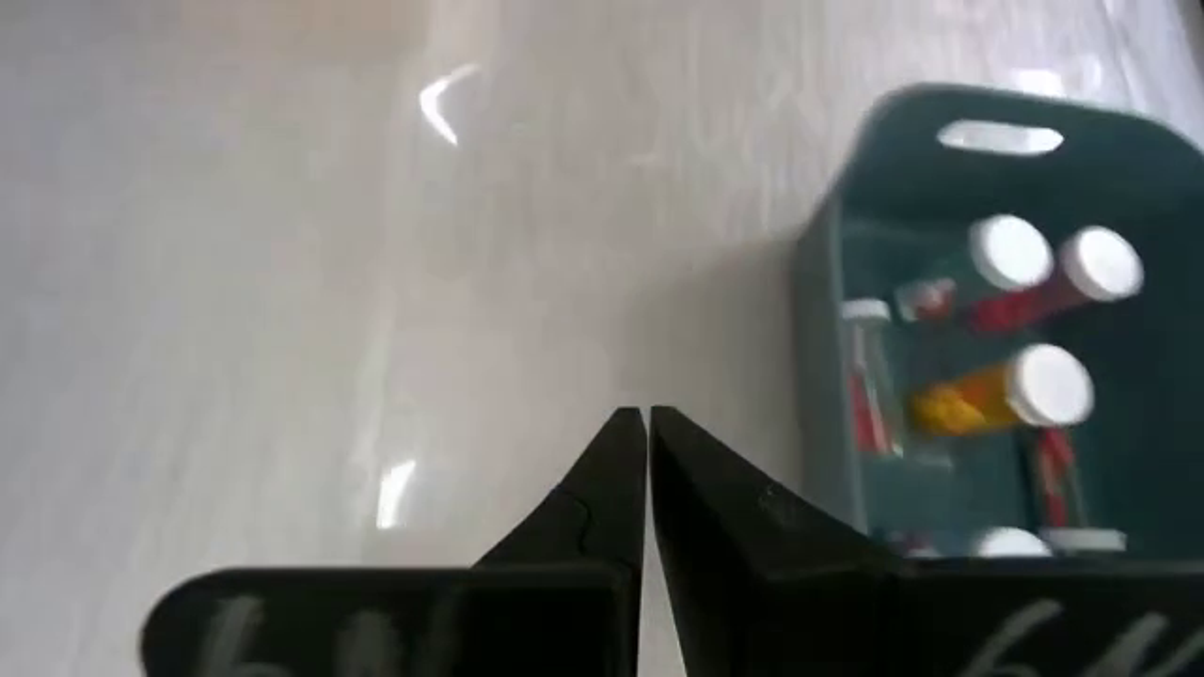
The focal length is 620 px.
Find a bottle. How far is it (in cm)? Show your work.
Position in the image: (1005, 260)
Edge pixels: (896, 293), (1045, 240)
Size in the image = sqrt((1045 - 896)^2 + (293 - 240)^2) = 158 px
Real size ≈ 5.7 cm
Distance from the camera = focal length * real size / size in the image = 620 * 5.7 / 158 = 22.4 cm
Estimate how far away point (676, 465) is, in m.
0.08
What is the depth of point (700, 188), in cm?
27.2
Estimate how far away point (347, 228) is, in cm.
23.8
